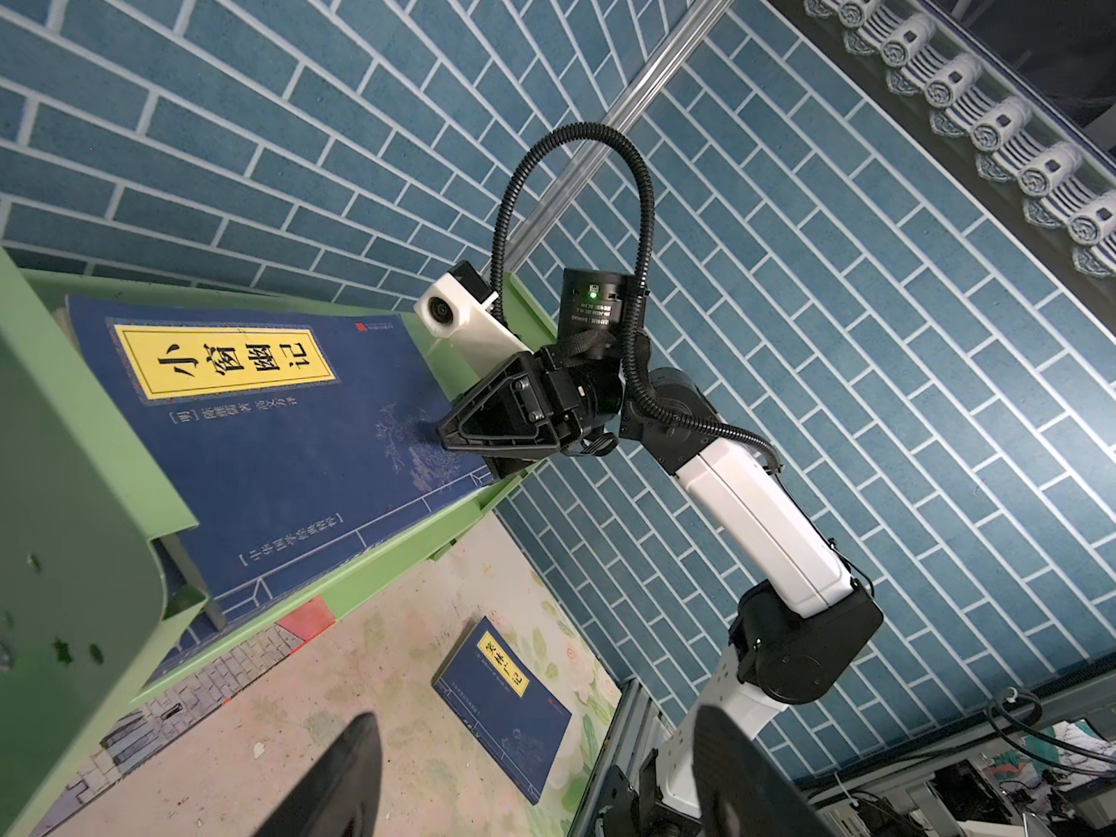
Which of the dark blue book @ (500, 702) or the yellow title label @ (184, 358) would throw a shadow covering less area if both stood equally far from a single light?
Options: the yellow title label | the dark blue book
the yellow title label
Zoomed in at the top of this image and scrolling down, which of the yellow title label @ (184, 358) or the dark blue book @ (500, 702) comes into view first?
Options: the dark blue book | the yellow title label
the yellow title label
Is the yellow title label @ (184, 358) less or more of a hazard to an arm working on the left side of the view than to one on the right?
Options: less | more
more
Would shifting the dark blue book @ (500, 702) a little to the right in the picture bring it closer to the yellow title label @ (184, 358) there?
Options: no | yes
no
